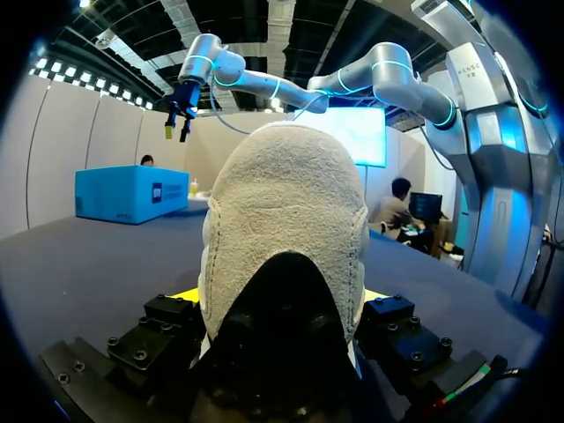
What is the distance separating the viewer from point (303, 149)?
0.187 feet

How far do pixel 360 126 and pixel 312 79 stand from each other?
1242 millimetres

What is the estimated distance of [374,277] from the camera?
0.214 metres

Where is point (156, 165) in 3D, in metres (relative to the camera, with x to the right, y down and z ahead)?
(-1.752, -0.713, 2.136)

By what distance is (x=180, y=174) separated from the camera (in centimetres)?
59.0

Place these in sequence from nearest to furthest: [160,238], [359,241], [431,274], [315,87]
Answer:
[359,241] < [431,274] < [160,238] < [315,87]

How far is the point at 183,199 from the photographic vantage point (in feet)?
2.119

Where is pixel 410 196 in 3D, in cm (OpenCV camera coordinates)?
(185.2, -28.3, 219.4)

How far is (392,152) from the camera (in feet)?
6.813

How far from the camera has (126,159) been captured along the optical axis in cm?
169.7

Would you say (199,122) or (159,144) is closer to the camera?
(159,144)

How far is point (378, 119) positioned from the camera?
5.010ft

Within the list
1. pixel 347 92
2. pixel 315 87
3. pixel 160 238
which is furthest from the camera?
pixel 315 87

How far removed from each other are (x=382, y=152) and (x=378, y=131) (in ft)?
0.745

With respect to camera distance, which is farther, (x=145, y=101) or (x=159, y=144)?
(x=145, y=101)

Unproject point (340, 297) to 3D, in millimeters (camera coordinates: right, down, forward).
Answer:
(19, 26, 53)

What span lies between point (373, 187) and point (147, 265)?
217.7cm

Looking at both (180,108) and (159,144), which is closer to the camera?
(180,108)

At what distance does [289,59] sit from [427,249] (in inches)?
185.69

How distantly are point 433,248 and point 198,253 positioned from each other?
270.4 cm

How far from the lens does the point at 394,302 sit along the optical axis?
0.069 metres

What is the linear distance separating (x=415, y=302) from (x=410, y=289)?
3.3 cm

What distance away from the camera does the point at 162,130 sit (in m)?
2.054
